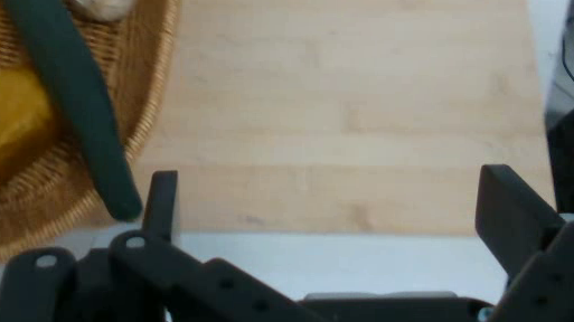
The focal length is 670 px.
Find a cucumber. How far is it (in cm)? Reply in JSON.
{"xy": [43, 28], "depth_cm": 44.1}
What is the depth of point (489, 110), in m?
0.49
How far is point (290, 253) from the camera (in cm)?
46.8
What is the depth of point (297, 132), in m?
0.49
